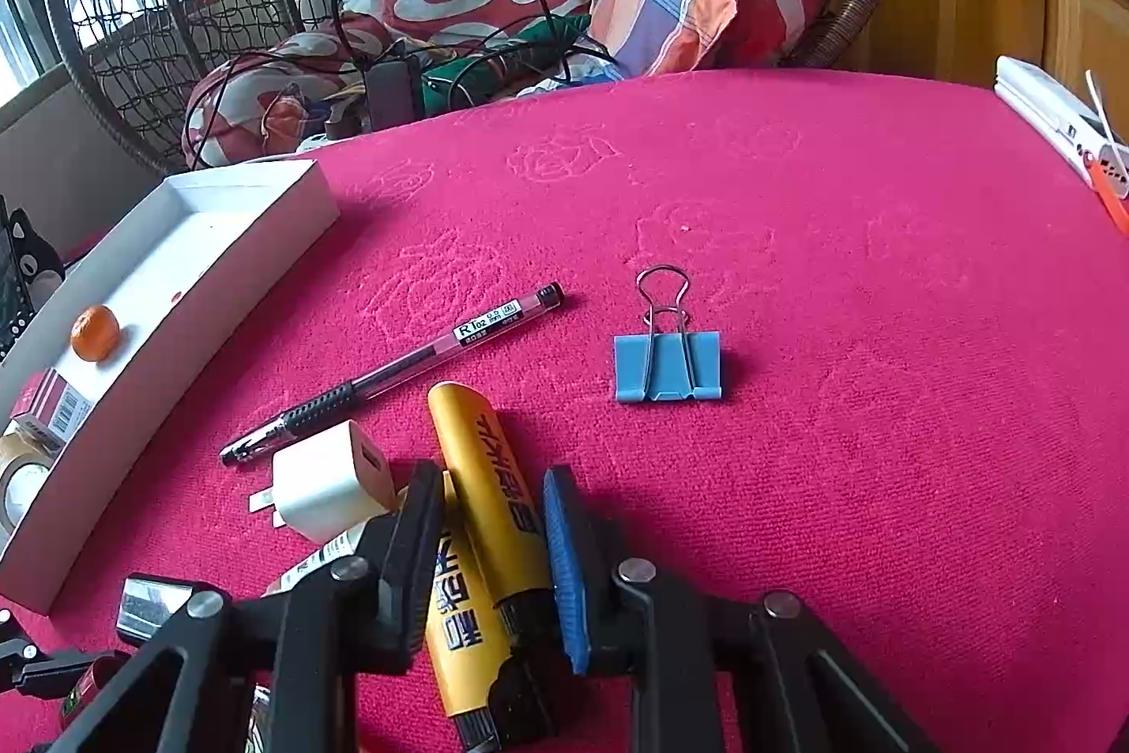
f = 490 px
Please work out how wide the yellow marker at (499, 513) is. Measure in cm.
1.8 cm
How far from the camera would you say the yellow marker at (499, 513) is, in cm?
11.2 cm
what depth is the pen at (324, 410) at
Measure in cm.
16.7 cm
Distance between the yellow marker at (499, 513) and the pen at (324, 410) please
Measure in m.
0.085 m
